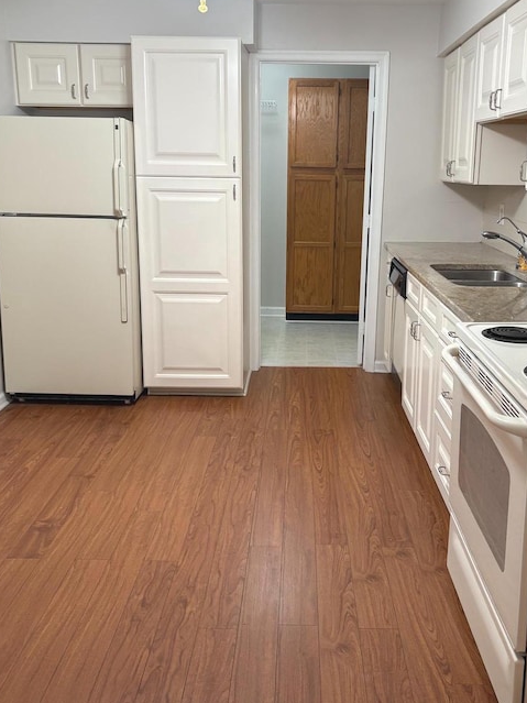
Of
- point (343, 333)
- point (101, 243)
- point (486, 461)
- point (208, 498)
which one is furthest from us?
point (343, 333)

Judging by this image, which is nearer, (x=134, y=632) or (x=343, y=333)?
(x=134, y=632)

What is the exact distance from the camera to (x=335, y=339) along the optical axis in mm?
5669

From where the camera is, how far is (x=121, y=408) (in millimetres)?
4042

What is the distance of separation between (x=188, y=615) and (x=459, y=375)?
44.6 inches

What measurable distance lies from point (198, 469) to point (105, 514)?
540 mm

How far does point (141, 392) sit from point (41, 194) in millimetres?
1295

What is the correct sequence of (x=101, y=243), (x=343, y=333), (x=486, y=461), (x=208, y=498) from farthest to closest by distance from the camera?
1. (x=343, y=333)
2. (x=101, y=243)
3. (x=208, y=498)
4. (x=486, y=461)

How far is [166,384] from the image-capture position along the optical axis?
4166 mm

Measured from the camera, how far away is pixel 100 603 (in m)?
2.28

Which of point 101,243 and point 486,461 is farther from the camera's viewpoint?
point 101,243

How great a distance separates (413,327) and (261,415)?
1.04m

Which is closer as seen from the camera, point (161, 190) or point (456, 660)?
point (456, 660)

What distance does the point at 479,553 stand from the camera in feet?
6.41

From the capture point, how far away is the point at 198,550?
2.59m

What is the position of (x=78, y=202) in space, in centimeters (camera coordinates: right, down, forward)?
(-102, -82, 377)

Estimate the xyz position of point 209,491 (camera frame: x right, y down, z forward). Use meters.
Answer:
(-0.23, 0.61, 3.04)

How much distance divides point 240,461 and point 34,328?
1499mm

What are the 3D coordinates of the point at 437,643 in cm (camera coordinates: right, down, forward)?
(52, 87, 208)

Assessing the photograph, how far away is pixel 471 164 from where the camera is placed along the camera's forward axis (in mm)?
3506

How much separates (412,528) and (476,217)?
7.99ft

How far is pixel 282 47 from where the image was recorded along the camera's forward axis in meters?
4.16

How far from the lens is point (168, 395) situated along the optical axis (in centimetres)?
425
